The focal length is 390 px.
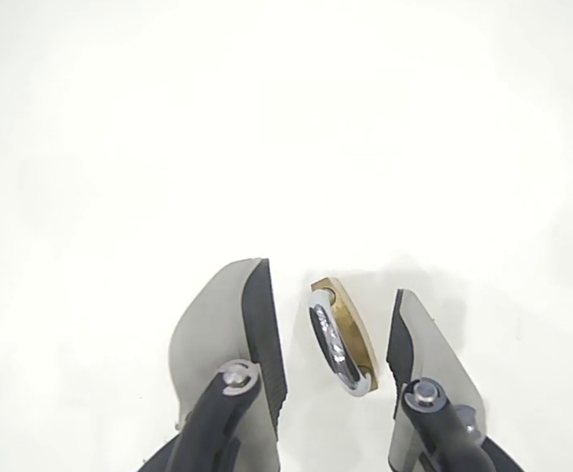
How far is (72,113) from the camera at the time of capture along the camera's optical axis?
0.716 feet

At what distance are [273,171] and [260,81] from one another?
0.139 ft

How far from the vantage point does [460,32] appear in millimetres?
174

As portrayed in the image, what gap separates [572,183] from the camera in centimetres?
15.4

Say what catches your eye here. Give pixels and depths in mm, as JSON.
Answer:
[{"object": "small brass padlock", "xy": [353, 326], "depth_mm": 136}]

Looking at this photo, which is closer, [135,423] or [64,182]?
[135,423]

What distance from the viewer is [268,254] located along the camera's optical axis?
0.183m

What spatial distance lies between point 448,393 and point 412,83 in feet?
0.458

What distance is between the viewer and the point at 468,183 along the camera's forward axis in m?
0.165

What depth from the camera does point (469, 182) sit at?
165 millimetres

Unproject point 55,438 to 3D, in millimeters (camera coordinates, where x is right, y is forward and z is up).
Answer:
(-122, 200, -105)

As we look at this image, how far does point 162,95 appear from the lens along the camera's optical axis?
20.6 cm

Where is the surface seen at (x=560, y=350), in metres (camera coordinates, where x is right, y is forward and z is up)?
(0.115, 0.145, -0.047)

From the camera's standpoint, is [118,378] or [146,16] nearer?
[118,378]

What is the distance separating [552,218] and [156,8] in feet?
0.689

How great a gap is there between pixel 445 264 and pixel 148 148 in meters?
0.151

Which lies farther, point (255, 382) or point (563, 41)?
point (563, 41)

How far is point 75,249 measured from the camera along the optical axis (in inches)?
8.20
